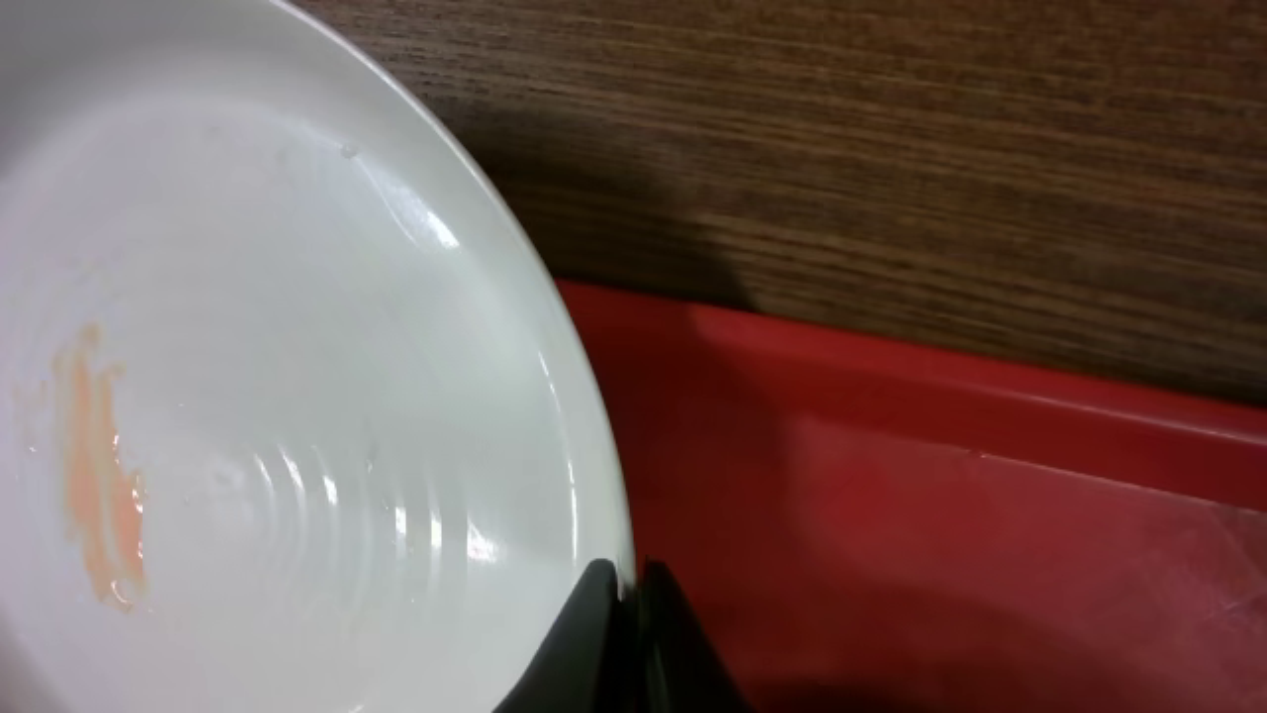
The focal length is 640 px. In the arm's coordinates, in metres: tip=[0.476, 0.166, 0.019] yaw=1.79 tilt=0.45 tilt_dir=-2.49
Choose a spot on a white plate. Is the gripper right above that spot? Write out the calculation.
White plate: pixel (297, 397)
Spot straight below the gripper: (654, 538)
Gap right in the picture ≈ -0.063 m
Gap up in the picture ≈ 0.026 m
Picture right, in the arm's axes = (cos(yaw), sin(yaw)) = (cos(1.79), sin(1.79)) = (-0.217, 0.976)
Picture up, in the arm's axes = (-sin(yaw), cos(yaw)) = (-0.976, -0.217)
Move = gap right * picture right + gap up * picture up = -0.063 * (-0.217, 0.976) + 0.026 * (-0.976, -0.217) = (-0.012, -0.067) m
Target = tip + move = (0.476, 0.166) + (-0.012, -0.067) = (0.464, 0.099) m
Length of the move = sqrt((-0.012)^2 + (-0.067)^2) = 0.068 m
Lined up (within 0.02 m)? 0.068 >= 0.02, so no
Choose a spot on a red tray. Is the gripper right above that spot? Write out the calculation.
Red tray: pixel (951, 535)
Spot straight below the gripper: (654, 538)
Gap right in the picture ≈ 0.051 m
Gap up in the picture ≈ 0.004 m
Picture right, in the arm's axes = (cos(yaw), sin(yaw)) = (cos(1.79), sin(1.79)) = (-0.217, 0.976)
Picture up, in the arm's axes = (-sin(yaw), cos(yaw)) = (-0.976, -0.217)
Move = gap right * picture right + gap up * picture up = 0.051 * (-0.217, 0.976) + 0.004 * (-0.976, -0.217) = (-0.015, 0.049) m
Target = tip + move = (0.476, 0.166) + (-0.015, 0.049) = (0.461, 0.215) m
Length of the move = sqrt((-0.015)^2 + 0.049^2) = 0.051 m
Lined up (within 0.02 m)? 0.051 >= 0.02, so no
